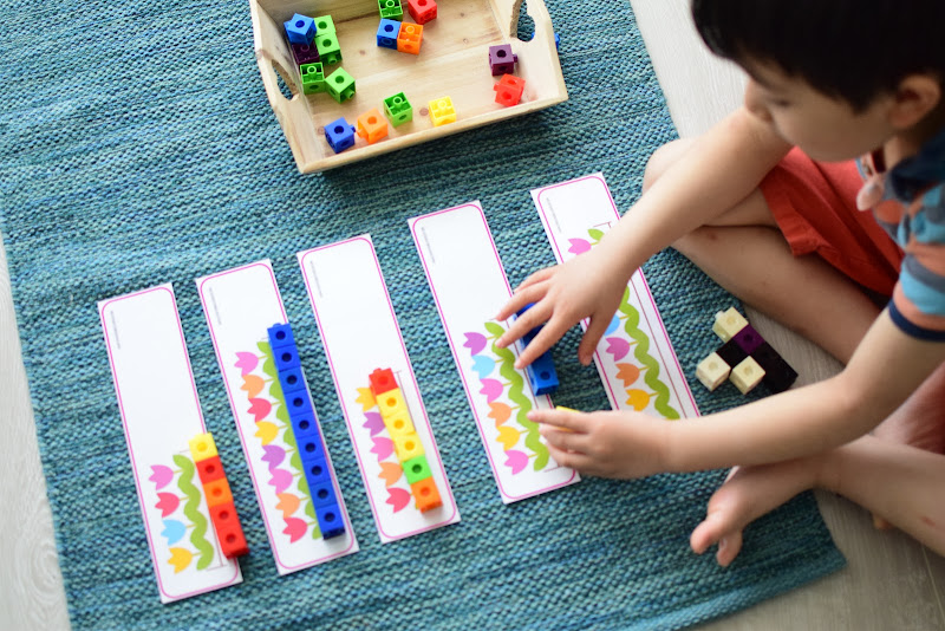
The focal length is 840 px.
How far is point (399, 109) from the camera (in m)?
1.062
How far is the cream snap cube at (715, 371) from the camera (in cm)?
98.5
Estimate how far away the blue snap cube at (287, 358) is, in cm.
96.8
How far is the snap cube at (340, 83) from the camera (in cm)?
107.4
